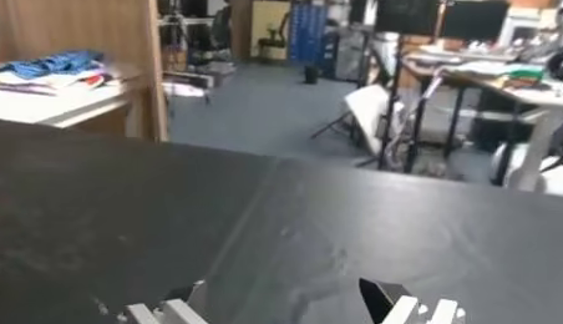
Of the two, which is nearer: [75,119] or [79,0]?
[75,119]

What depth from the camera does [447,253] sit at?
446mm

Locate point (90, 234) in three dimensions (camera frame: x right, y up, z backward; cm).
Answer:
(-20.5, -7.8, -42.7)

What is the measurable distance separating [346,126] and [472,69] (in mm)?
2105

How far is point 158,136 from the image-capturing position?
3.954 feet

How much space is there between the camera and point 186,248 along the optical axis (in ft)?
1.37

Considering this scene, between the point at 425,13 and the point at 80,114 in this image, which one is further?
the point at 425,13

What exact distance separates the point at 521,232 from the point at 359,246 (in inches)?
8.43

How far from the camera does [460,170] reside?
3063mm

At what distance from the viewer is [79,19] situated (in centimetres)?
147.6

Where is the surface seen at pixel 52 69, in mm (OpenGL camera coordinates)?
(-582, 235, -1036)

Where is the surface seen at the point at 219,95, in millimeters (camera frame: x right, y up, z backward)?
(-728, 773, -4863)

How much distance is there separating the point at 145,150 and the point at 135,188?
150mm

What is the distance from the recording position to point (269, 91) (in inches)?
205.28

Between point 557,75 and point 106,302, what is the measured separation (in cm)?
262.9

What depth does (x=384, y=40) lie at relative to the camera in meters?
3.74

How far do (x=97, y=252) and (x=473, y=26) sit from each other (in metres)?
4.00

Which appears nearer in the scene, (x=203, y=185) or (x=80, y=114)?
(x=203, y=185)

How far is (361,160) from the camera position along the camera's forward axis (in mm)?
3124

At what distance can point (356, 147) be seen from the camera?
3.40 metres

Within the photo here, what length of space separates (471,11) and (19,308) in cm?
410.7

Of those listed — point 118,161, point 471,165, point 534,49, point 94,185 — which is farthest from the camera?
point 471,165

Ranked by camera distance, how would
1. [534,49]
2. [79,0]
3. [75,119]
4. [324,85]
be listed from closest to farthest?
[75,119] < [79,0] < [534,49] < [324,85]
